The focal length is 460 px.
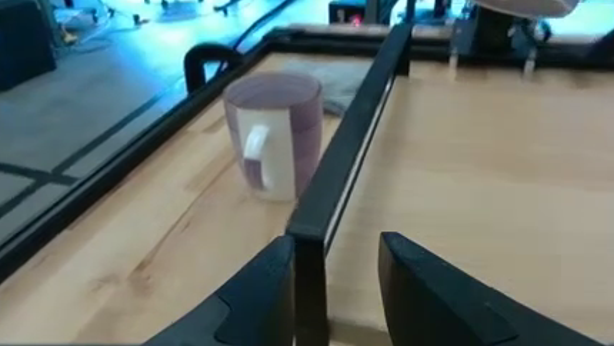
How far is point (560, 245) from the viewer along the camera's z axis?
0.525ft

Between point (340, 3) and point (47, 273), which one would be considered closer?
point (47, 273)

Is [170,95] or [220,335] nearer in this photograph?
[220,335]

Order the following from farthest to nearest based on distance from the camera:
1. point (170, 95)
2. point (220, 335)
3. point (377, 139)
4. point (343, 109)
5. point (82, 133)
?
1. point (170, 95)
2. point (82, 133)
3. point (343, 109)
4. point (377, 139)
5. point (220, 335)

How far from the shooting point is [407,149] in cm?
22.3

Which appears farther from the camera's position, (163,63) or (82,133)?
(163,63)

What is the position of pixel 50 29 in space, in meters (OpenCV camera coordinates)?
(-1.786, -0.999, 3.138)

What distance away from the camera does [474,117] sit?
24.7 centimetres

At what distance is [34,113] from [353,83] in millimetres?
2577

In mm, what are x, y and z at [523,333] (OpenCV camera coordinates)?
(28, 21, 61)

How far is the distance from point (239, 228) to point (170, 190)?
0.10 metres

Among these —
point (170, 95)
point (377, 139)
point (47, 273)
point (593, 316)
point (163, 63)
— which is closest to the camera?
point (593, 316)

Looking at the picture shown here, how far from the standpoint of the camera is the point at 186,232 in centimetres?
40.8

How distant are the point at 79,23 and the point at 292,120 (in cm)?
395.8

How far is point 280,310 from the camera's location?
0.08 meters

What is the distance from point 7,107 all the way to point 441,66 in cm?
280.3

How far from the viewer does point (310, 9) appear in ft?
11.26

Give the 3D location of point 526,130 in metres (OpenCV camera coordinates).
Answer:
(0.107, -0.021, 0.230)

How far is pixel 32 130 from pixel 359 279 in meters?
2.72

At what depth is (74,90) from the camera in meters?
2.85

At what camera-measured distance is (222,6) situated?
14.133ft

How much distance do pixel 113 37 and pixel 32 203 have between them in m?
2.32

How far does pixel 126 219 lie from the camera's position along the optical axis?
0.43 meters
